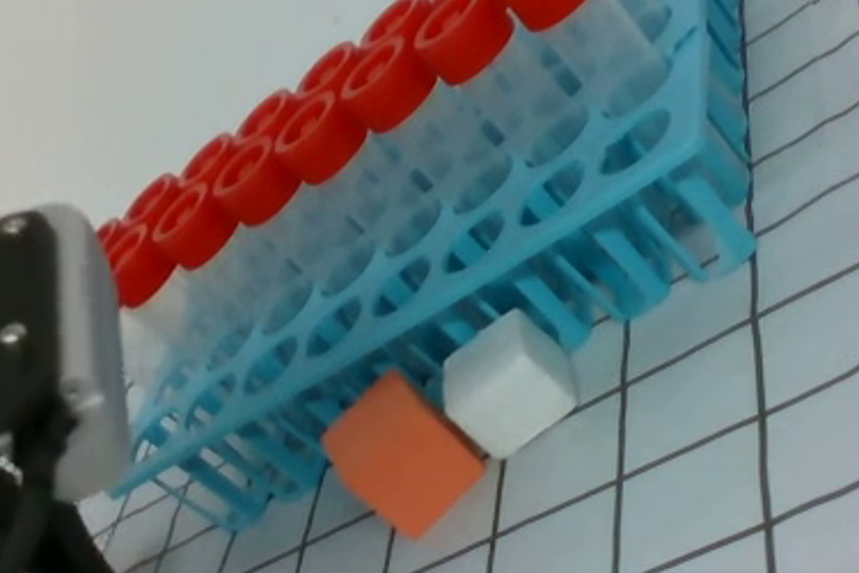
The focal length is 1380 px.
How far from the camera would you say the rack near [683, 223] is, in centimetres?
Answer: Approx. 44.1 cm.
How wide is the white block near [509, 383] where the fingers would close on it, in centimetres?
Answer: Approx. 4.3 cm.
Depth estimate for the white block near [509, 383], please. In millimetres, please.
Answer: Approx. 425 mm.
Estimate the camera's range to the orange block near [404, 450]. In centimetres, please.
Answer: Approx. 43.2 cm.
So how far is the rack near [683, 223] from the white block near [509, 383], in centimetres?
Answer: Approx. 7.7 cm.
